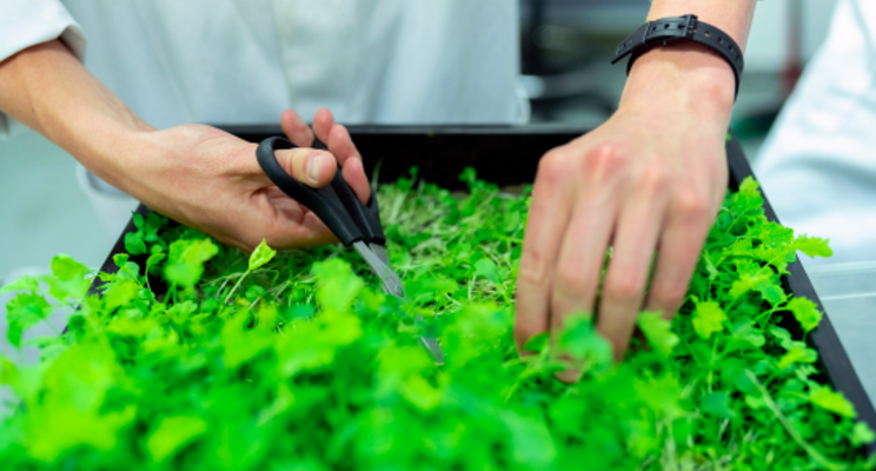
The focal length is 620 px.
How far off is the scissors seen at [343, 220] from the black wristwatch seen at [679, 34], in cm? Digits only.
21.0
What would the black wristwatch measure tip to tip, in cm? Digits only.
6.5
